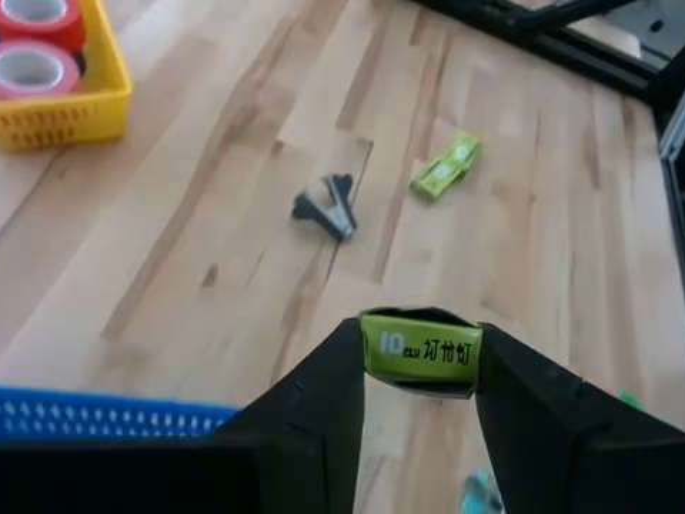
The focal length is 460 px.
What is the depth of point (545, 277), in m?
0.44
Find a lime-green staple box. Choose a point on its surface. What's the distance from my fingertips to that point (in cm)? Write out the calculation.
Where the fingertips would meet: at (420, 342), depth ≈ 11.0 cm
Lime-green staple box: at (421, 349), depth ≈ 9.7 cm
Forward = object depth - fingertip depth = 9.7 - 11.0 = -1.3 cm
Right of the fingertips ≈ -0.1 cm
Down from the fingertips ≈ -0.1 cm
Total distance = √(forward² + right² + down²) = √((-1.3)² + (-0.1)² + (-0.1)²) = 1.3 cm
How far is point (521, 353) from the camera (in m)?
0.09
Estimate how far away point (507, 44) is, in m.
0.64
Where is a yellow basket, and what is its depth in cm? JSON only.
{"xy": [30, 117], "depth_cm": 32.3}
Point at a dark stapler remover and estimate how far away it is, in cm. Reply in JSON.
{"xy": [323, 213], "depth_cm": 38.5}
